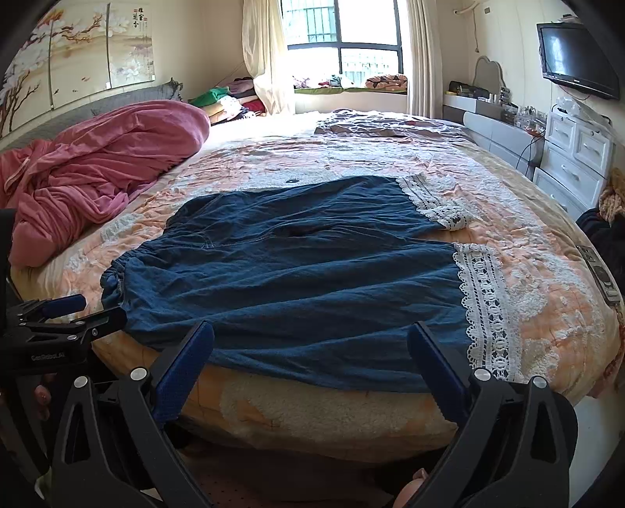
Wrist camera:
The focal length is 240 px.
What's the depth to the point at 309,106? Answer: About 251.6 centimetres
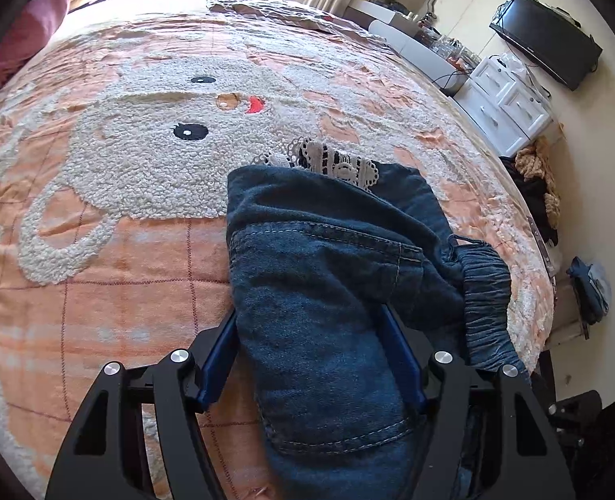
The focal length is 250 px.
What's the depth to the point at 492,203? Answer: About 32.4 centimetres
